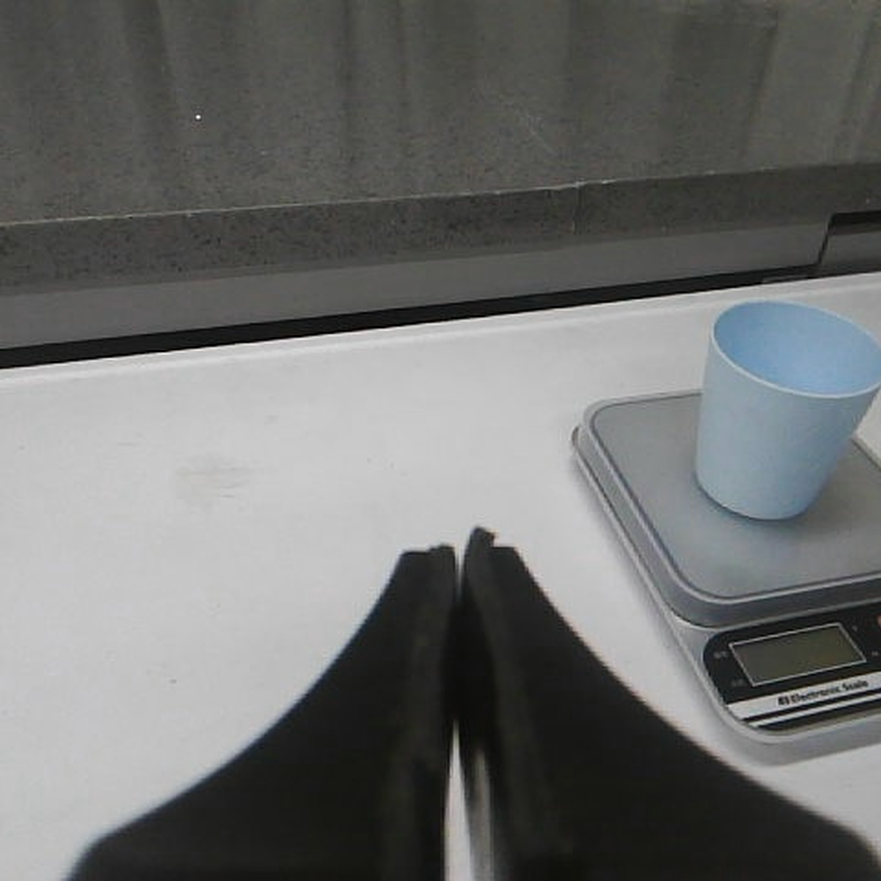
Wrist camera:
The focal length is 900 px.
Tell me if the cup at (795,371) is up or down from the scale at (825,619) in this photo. up
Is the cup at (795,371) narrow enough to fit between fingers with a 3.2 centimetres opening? no
